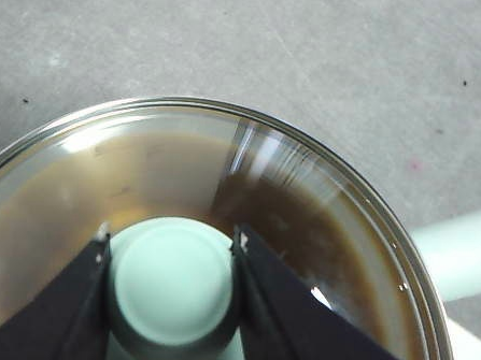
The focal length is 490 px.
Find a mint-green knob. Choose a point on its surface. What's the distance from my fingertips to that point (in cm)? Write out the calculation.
Where the fingertips would meet: at (176, 245), depth ≈ 12.3 cm
Mint-green knob: at (172, 318), depth ≈ 9.7 cm
Ahead = object depth - fingertip depth = 9.7 - 12.3 = -2.6 cm
Right of the fingertips ≈ -0.1 cm
Down from the fingertips ≈ 0.8 cm
Straight-line distance = sqrt(ahead^2 + right^2 + down^2) = sqrt((-2.6)^2 + (-0.1)^2 + 0.8^2) = 2.7 cm
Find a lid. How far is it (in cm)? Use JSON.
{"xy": [127, 162], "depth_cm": 17.3}
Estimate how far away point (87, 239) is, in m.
0.171
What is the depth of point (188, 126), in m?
0.174
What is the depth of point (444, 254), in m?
0.199
